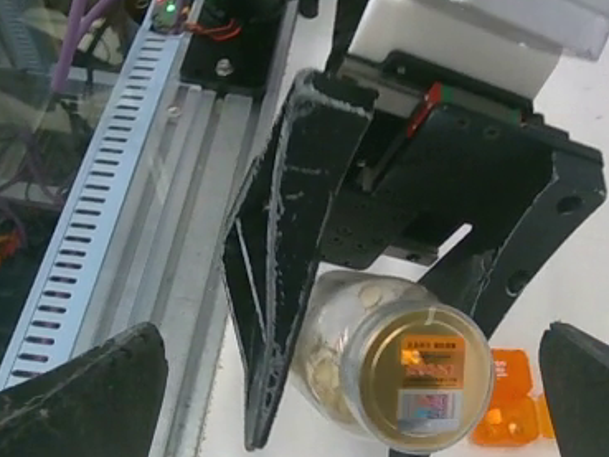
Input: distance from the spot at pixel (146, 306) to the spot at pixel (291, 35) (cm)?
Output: 27.6 centimetres
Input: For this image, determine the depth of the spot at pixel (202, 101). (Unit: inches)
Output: 20.7 inches
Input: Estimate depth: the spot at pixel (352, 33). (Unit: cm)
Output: 23.5 centimetres
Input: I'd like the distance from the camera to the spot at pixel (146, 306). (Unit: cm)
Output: 42.8 centimetres
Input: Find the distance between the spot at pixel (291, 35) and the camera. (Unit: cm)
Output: 56.9 centimetres
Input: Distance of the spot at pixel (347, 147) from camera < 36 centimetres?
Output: Yes
